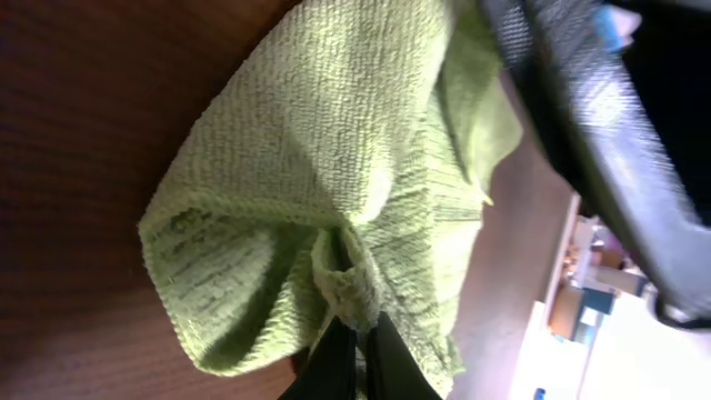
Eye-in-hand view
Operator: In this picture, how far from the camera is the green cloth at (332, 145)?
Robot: 101 mm
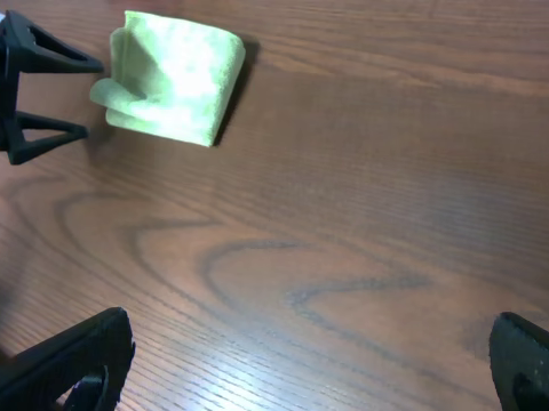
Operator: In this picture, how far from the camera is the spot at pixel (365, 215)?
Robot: 313 mm
